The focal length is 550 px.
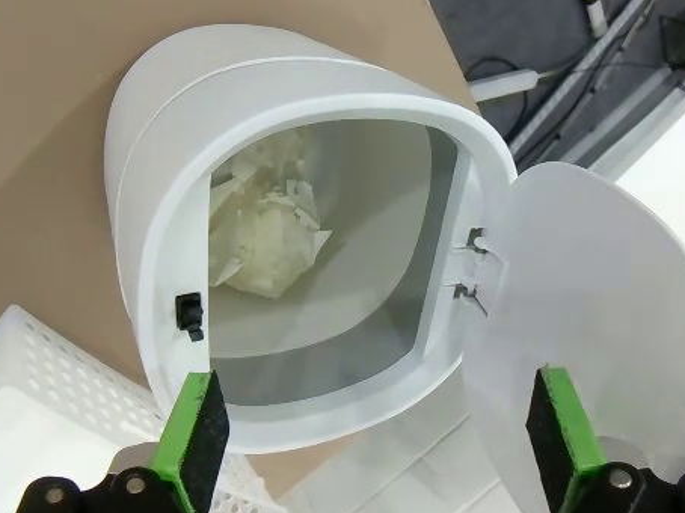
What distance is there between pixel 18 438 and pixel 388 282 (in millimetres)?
249

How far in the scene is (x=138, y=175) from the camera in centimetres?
15.2

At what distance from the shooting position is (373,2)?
26.6 centimetres

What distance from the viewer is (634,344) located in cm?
12.3

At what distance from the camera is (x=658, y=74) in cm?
173.9

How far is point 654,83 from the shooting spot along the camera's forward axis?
5.774 feet

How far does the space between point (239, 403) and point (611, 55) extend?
1828 mm

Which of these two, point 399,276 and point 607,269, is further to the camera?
point 399,276

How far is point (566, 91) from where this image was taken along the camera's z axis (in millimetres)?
1588

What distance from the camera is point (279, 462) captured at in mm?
418

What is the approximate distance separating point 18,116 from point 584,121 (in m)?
1.823

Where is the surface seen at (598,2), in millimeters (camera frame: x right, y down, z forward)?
(777, -781, 1432)

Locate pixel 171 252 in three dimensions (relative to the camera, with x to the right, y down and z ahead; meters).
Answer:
(-0.046, -0.001, 0.142)

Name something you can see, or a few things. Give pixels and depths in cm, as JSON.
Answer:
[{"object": "small white round plastic bin", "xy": [284, 293], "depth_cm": 28.9}]

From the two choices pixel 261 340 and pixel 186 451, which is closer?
pixel 186 451

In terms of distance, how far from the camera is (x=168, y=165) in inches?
5.29

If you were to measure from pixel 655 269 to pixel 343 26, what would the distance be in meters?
0.208

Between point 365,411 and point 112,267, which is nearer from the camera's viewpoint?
point 365,411
